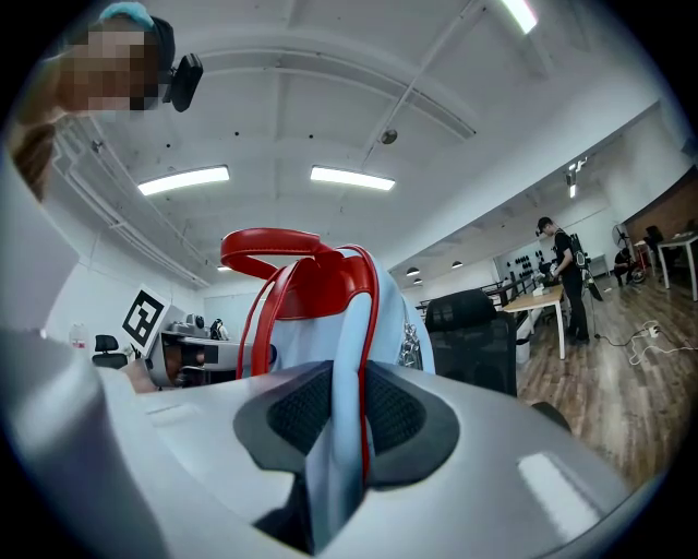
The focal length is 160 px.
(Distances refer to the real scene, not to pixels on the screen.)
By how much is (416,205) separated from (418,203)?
74 mm

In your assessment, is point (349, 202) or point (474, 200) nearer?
point (474, 200)

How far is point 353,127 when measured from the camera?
1.88m

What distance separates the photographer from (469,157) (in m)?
1.95

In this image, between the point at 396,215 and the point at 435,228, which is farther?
the point at 396,215

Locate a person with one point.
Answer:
[565,278]

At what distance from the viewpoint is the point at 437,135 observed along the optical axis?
1.96 m

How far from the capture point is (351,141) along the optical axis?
2116 mm

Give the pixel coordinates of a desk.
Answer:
[541, 301]

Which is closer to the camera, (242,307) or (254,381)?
(254,381)

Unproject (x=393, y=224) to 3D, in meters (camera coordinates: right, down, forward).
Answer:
(1.172, -1.412, 4.020)

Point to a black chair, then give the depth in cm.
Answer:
(476, 339), 64.9 cm

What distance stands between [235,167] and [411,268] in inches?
223.05

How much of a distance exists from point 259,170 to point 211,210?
155.6 centimetres

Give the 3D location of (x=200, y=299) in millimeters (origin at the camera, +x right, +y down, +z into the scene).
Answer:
(-4727, 649, 4236)

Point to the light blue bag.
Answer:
(382,317)

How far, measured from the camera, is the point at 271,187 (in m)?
2.74

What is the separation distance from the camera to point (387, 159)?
2.49 metres

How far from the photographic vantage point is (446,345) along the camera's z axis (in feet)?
2.38

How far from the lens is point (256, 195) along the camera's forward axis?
2.85 metres

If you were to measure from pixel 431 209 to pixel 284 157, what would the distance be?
282.9 centimetres
